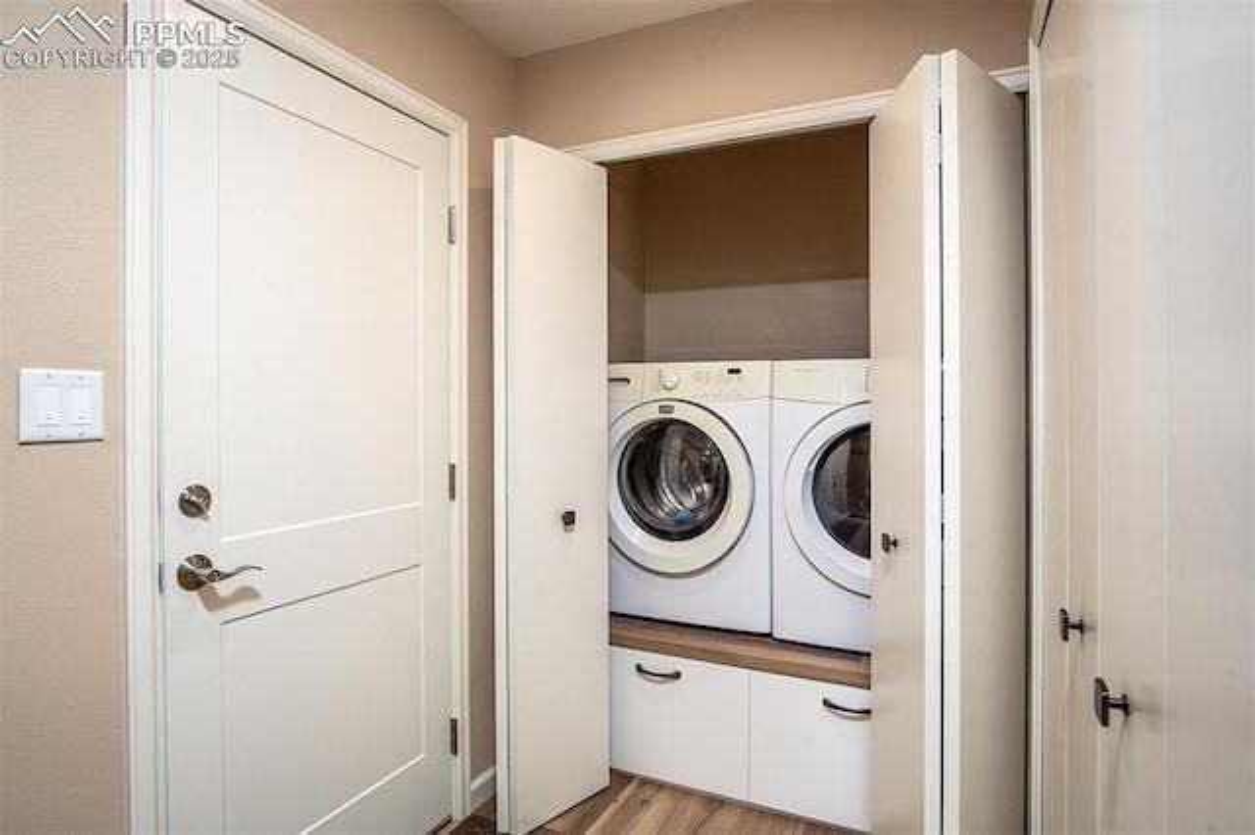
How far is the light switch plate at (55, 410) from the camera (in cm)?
106.2
